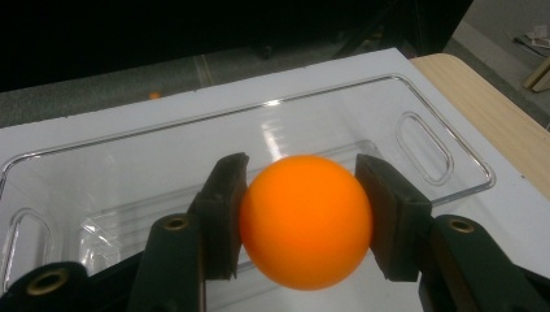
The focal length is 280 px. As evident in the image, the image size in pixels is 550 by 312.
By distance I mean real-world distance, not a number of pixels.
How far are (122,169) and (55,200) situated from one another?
4.3 centimetres

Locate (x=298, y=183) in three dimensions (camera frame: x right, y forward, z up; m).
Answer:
(0.006, 0.070, -0.007)

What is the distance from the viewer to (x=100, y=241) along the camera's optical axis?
0.201 meters

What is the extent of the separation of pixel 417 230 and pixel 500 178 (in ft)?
0.765

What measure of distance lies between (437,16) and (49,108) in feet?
5.300

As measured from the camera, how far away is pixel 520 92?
1.320 metres

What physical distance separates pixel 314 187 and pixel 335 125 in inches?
8.14

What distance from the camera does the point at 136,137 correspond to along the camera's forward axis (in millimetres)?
176

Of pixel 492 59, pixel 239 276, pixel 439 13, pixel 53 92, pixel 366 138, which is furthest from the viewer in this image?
pixel 492 59

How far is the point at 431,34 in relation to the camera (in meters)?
1.165

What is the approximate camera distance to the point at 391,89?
210mm

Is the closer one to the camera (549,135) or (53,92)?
(549,135)

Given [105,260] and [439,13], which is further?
[439,13]

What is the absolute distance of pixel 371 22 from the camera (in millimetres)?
1234

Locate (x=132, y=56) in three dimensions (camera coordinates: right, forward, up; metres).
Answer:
(-0.594, 1.177, 0.416)

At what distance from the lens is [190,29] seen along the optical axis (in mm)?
1152

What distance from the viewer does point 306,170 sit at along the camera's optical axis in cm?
7.3

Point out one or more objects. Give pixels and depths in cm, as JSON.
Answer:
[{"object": "tray", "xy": [129, 176], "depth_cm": 20.8}, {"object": "orange ball", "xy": [304, 220], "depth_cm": 6.4}]
